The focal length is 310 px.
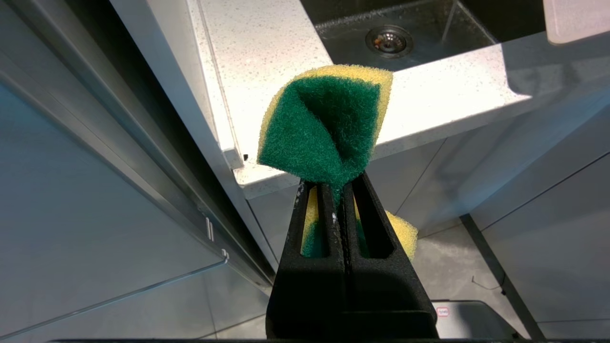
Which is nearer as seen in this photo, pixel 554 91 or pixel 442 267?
pixel 554 91

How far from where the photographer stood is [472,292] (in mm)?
1099

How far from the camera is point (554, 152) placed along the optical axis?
0.709 meters

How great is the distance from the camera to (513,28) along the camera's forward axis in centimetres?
70.7

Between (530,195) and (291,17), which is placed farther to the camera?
(530,195)

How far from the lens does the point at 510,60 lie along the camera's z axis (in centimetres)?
41.9

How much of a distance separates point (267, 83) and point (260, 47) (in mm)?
65

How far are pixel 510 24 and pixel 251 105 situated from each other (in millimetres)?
687

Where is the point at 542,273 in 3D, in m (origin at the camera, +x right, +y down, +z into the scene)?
(0.693, 0.284, 0.892)

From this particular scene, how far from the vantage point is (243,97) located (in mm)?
394

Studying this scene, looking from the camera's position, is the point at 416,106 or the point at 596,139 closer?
the point at 416,106

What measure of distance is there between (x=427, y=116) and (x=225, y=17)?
32.5 cm

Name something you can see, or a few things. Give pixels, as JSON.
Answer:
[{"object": "sponge", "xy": [324, 124]}]

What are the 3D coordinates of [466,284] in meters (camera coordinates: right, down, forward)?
(0.587, 0.394, 1.112)

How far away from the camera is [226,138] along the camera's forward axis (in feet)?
1.097

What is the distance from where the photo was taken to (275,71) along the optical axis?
412 millimetres

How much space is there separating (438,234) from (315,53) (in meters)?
1.005

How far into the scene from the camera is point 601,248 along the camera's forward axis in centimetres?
69.8
